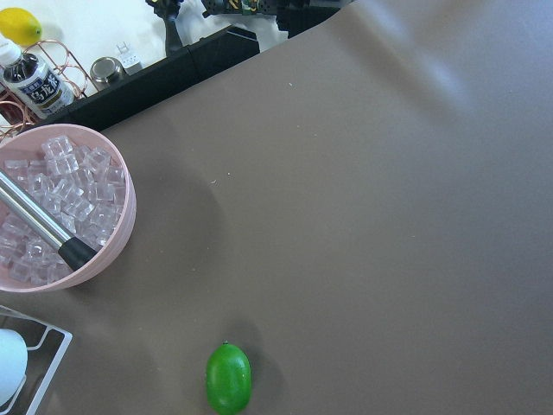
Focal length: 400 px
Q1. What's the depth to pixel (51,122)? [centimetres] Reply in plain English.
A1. 54.0 cm, roughly.

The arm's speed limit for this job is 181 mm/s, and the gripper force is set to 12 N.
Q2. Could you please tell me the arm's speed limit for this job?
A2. 181 mm/s

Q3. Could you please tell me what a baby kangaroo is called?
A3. A joey

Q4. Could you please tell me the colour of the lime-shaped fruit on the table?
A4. Bright green

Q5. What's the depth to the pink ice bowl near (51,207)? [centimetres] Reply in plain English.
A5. I'd estimate 46.9 cm.

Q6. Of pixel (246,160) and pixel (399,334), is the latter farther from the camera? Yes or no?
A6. No

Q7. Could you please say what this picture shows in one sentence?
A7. It shows a brown tabletop with a bowl of clear ice-like cubes, a small fruit, and various items along the left and upper edges.

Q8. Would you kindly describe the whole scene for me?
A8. A mostly empty brown table fills the view, with a container of clear cubes and a metal-shafted tool on the left and a lime-like fruit near the bottom. Part of a white rack holding a pale object is at the lower left. Beyond a black bar at the top left are a bottle, a yellow lemon-like fruit and a copper-coloured wire holder.

